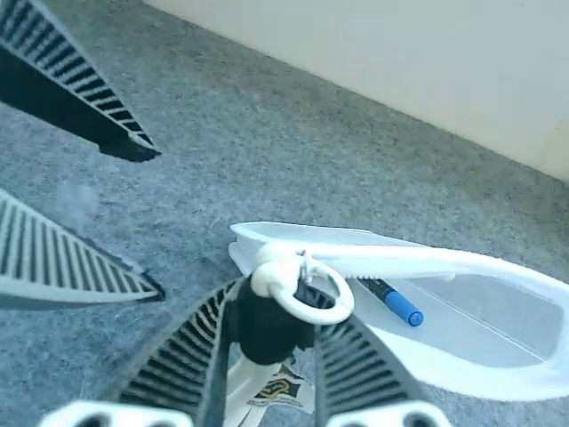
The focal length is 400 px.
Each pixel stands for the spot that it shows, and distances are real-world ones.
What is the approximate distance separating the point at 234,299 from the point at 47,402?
0.628 feet

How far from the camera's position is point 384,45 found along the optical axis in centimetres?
47.3

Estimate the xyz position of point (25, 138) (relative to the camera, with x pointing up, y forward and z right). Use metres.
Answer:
(0.064, 0.340, -0.227)

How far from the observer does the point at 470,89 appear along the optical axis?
18.81 inches

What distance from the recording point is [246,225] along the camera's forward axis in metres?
0.336

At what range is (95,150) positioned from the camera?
349 mm

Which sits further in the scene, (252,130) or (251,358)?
(252,130)

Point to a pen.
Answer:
(391, 303)

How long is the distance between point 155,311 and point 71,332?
0.166 feet

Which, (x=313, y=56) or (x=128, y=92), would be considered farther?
(x=313, y=56)

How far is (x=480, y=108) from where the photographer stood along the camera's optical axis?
49.0cm

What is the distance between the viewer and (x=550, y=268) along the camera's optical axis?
40.8 cm

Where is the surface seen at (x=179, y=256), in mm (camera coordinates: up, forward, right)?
(-33, 306, -88)

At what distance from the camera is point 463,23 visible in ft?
1.417

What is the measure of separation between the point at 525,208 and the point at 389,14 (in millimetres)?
267

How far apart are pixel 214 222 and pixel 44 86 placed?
0.228m

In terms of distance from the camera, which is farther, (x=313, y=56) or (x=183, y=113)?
(x=313, y=56)

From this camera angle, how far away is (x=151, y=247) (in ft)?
0.998
